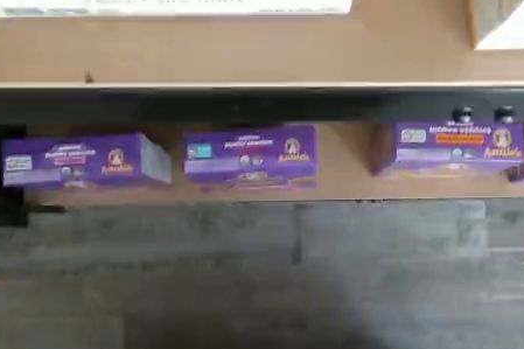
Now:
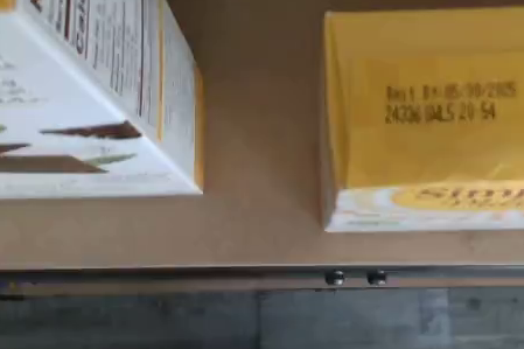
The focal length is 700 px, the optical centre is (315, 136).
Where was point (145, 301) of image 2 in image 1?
[186, 214]
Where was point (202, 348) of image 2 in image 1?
[243, 258]
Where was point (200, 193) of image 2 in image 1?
[348, 14]
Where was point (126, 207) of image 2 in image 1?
[272, 24]
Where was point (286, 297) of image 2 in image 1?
[325, 209]
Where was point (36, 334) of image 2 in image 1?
[79, 245]
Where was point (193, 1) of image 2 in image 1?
out of view
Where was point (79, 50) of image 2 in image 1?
out of view
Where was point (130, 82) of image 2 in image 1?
out of view
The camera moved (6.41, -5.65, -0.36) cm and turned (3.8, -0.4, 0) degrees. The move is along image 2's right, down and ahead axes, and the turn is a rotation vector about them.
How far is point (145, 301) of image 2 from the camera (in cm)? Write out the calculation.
Match in image 1: (186, 214)
Lens distortion: small
Without the rotation = (186, 214) rotated by (-3.8, 0.4, 0) degrees = (190, 261)
Parallax in x = 190 - 145 = 45 px
Pixels from centre = 190 - 315 = -125 px
Depth = (focal length * move right - pixels from centre * move ahead) / parallax = (700 * 6.41 - (-125) * (-0.36)) / 45 = (4487 - 45) / 45 = 4442 / 45 = 98.7 cm
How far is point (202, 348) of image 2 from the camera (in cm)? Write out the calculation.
Match in image 1: (243, 258)
Lens distortion: small
Without the rotation = (243, 258) rotated by (-3.8, 0.4, 0) degrees = (247, 306)
Parallax in x = 247 - 202 = 45 px
Pixels from centre = 247 - 315 = -68 px
Depth = (focal length * move right - pixels from centre * move ahead) / parallax = (700 * 6.41 - (-68) * (-0.36)) / 45 = (4487 - 24.48) / 45 = 4462.52 / 45 = 99.2 cm
